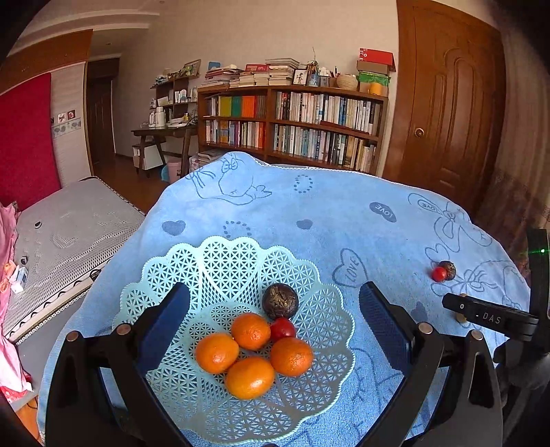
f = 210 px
**Question:** What is the depth value of the red tomato at <439, 273>?
**Answer:** ~0.268 metres

**Question:** Give the depth of the dark brown round fruit at <280, 301> relative to the camera.
**Answer:** ~0.212 metres

**Question:** In this image, which is closer: the pale blue lattice basket at <309, 289> or the bookshelf at <292, 123>?
**Answer:** the pale blue lattice basket

**Question:** Looking at this photo, is point <122, 152> farther from the camera than point <416, 228>?
**Answer:** yes

**Question:** Say which is nearer to the lens: point <203, 297> or point <272, 213>.
**Answer:** point <203, 297>

**Question:** Determine whether point <128, 260> or point <185, 397> is closer to the camera.
**Answer:** point <185, 397>

